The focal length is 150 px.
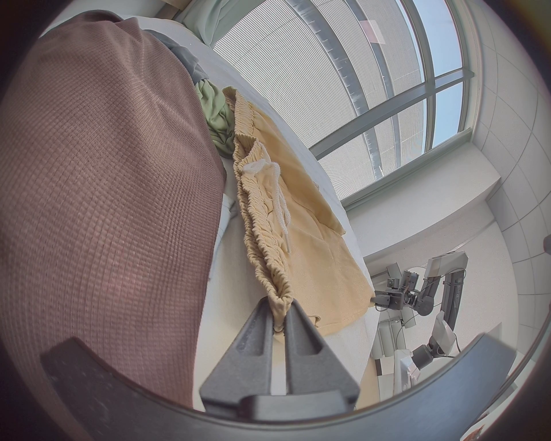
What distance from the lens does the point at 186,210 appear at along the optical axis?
84mm

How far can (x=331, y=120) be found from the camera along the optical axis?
3.954 feet

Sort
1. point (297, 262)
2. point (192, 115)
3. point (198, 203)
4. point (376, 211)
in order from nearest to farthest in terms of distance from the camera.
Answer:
point (198, 203) → point (192, 115) → point (297, 262) → point (376, 211)

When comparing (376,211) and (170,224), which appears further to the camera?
(376,211)

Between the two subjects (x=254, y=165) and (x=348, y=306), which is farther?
(x=348, y=306)

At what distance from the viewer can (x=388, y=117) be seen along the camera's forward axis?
1043 mm

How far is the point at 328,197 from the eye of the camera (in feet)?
2.577

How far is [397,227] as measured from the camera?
166.6 cm

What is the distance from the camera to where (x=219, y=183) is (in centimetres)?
13.0

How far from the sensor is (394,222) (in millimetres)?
1703

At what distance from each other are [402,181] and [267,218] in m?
2.484

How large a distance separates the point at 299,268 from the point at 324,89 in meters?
1.418

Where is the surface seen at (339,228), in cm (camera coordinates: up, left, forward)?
(-1.9, -18.4, 40.1)

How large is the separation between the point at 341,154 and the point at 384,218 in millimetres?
1114

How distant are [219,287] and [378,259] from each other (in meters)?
2.729

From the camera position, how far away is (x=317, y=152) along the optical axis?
55.53 inches

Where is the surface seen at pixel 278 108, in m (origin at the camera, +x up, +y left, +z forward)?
(0.932, -0.028, 1.052)

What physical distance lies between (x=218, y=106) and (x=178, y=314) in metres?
0.226

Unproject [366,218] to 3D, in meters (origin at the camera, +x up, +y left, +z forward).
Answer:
(0.039, -1.329, 1.942)

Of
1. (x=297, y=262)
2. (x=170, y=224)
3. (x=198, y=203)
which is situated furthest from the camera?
(x=297, y=262)

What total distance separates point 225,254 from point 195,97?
0.581ft

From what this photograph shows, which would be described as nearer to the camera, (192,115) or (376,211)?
(192,115)

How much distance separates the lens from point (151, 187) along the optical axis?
62 millimetres
